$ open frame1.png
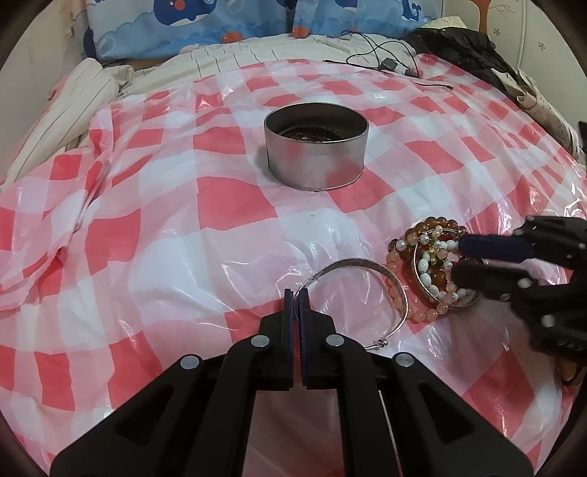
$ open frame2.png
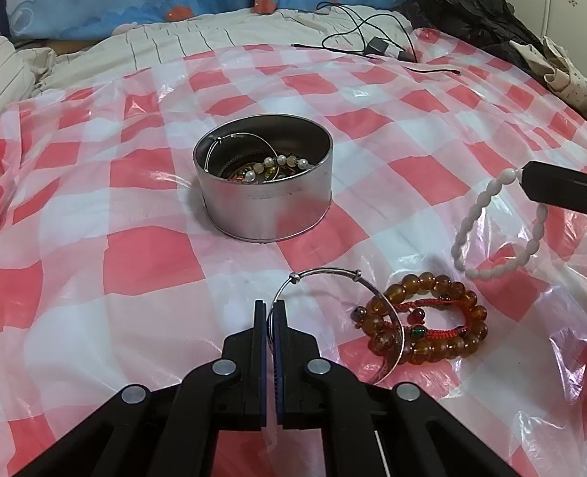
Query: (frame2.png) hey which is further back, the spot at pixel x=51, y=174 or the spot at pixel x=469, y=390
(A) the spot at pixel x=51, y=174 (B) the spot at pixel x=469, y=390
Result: (A) the spot at pixel x=51, y=174
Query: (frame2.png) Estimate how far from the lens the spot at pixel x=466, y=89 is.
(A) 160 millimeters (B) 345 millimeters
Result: (B) 345 millimeters
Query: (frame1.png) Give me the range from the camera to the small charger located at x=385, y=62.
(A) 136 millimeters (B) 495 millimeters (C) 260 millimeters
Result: (B) 495 millimeters
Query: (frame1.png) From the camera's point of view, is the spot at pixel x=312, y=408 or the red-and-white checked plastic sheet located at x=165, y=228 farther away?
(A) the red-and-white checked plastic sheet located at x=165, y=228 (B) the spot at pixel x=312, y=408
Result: (A) the red-and-white checked plastic sheet located at x=165, y=228
